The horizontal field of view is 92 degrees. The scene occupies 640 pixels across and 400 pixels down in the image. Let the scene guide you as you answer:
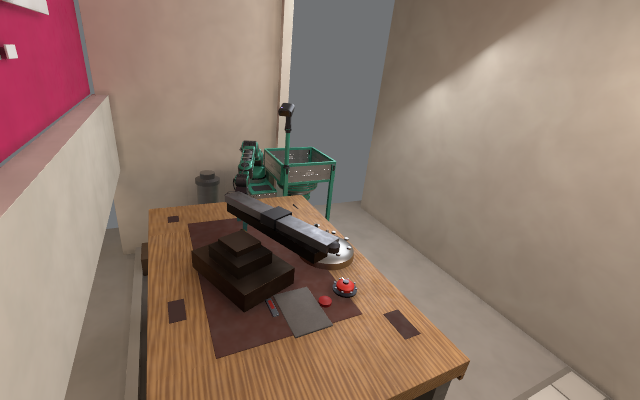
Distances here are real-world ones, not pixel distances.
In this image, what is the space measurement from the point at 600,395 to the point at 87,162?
315.1 centimetres

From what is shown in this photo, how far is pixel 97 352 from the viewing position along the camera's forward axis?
1.855 m

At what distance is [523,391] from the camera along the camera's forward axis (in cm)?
190.1

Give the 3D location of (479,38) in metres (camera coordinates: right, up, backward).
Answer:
(1.265, 1.281, -2.465)

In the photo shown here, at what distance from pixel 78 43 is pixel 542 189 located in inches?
127.94

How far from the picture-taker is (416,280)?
282.6 centimetres

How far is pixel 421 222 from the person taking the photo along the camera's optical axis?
10.558 ft

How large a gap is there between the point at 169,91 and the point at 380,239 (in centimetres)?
247.1

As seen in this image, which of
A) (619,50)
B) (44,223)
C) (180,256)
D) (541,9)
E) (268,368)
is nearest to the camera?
(44,223)

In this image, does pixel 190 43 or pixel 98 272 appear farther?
pixel 98 272

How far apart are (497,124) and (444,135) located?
50.9 centimetres

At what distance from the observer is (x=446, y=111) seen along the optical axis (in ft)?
9.224

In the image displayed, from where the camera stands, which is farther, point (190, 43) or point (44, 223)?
point (190, 43)

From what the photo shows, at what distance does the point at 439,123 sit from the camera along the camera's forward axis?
9.494ft

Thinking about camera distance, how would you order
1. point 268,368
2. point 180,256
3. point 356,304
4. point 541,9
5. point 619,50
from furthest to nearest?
point 541,9
point 619,50
point 180,256
point 356,304
point 268,368

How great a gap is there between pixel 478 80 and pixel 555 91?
59.9 centimetres

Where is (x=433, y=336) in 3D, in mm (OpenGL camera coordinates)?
(441, -530, -1206)

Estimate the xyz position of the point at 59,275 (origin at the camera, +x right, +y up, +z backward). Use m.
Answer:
(-0.772, -0.224, -0.921)

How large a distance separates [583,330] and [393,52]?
2.929 metres

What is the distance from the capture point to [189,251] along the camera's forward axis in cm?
155.8

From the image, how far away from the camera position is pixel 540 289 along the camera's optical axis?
2230mm

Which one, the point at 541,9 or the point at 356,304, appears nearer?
the point at 356,304

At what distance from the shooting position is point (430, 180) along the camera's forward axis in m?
3.056
